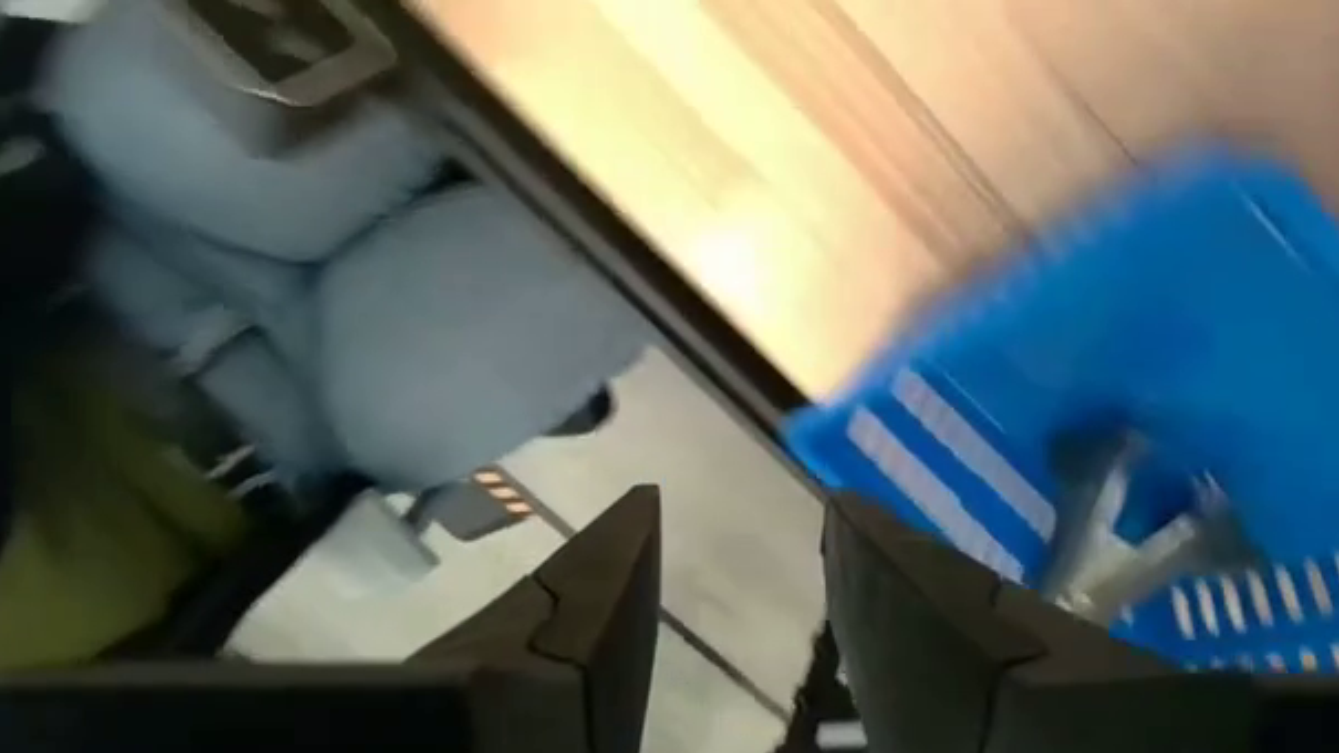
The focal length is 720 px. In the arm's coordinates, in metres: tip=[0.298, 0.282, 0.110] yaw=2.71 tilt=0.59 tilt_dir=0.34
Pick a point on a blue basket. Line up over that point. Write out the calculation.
Blue basket: at (1216, 333)
Spot straight below the gripper: (928, 175)
Error right in the image ≈ 0.079 m
Error up in the image ≈ -0.024 m
Image right, in the arm's axes = (cos(yaw), sin(yaw)) = (cos(2.71), sin(2.71)) = (-0.908, 0.418)
Image up, in the arm's axes = (-sin(yaw), cos(yaw)) = (-0.418, -0.908)
Move = error right · image right + error up · image up = 0.079 · (-0.908, 0.418) + (-0.024) · (-0.418, -0.908) = (-0.062, 0.055) m
New position = tip + move = (0.298, 0.282) + (-0.062, 0.055) = (0.236, 0.337) m
Distance to move = √((-0.062)² + 0.055²) = 0.083 m
Already lined up (within 0.02 m)? 0.083 ≥ 0.02, so no
